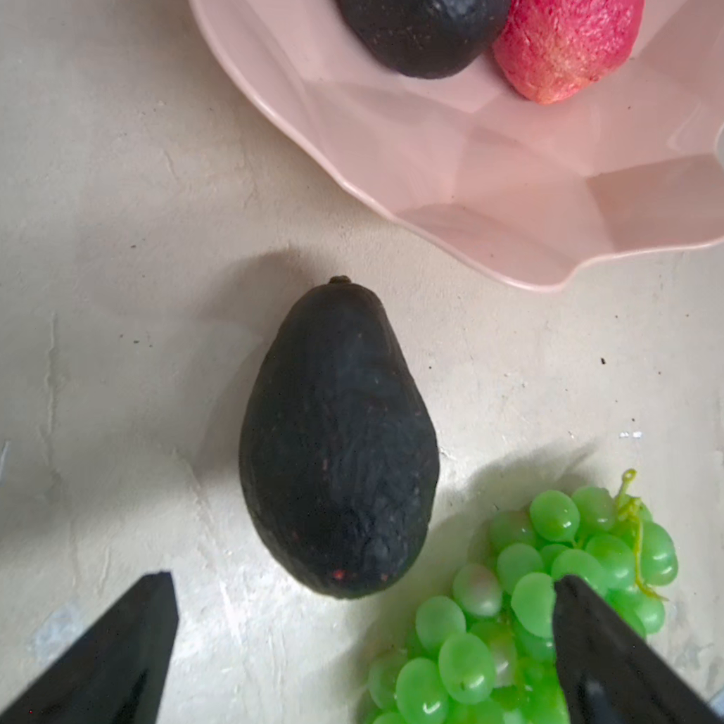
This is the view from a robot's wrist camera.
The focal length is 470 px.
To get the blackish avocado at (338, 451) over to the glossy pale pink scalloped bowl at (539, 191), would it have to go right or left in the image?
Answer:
right
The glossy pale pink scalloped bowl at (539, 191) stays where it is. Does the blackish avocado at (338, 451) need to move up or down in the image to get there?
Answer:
up
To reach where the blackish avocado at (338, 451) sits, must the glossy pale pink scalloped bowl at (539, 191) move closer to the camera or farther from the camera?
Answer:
closer
